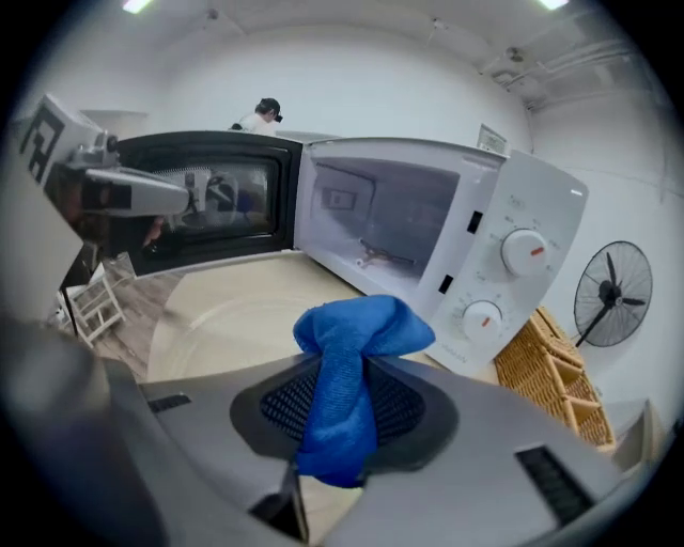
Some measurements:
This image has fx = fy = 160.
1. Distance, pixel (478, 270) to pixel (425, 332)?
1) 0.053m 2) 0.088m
2
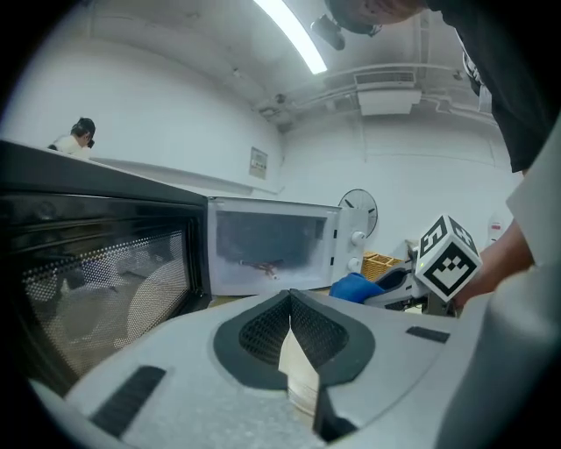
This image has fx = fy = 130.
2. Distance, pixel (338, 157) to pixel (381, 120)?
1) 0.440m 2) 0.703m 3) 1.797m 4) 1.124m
4
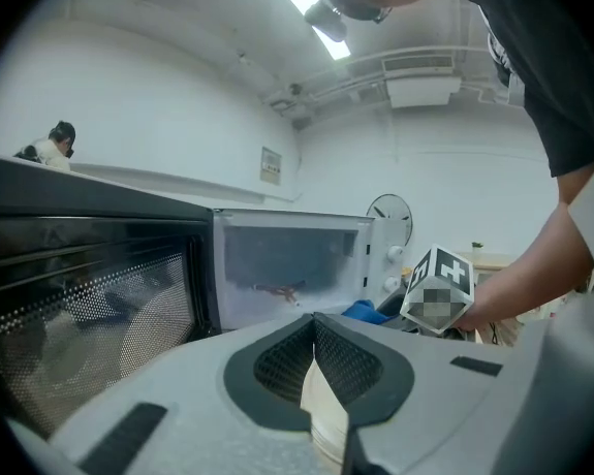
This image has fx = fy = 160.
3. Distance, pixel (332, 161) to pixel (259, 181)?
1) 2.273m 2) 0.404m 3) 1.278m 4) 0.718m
3
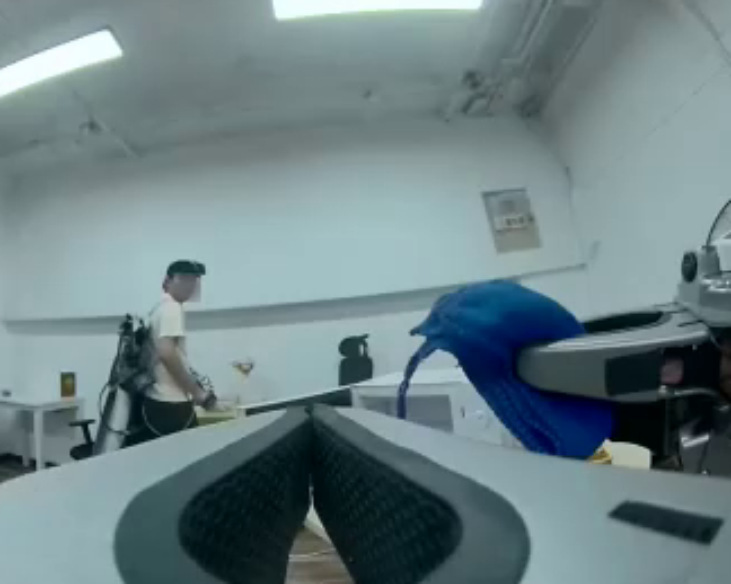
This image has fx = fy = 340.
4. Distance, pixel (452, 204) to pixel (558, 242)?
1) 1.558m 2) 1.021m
2
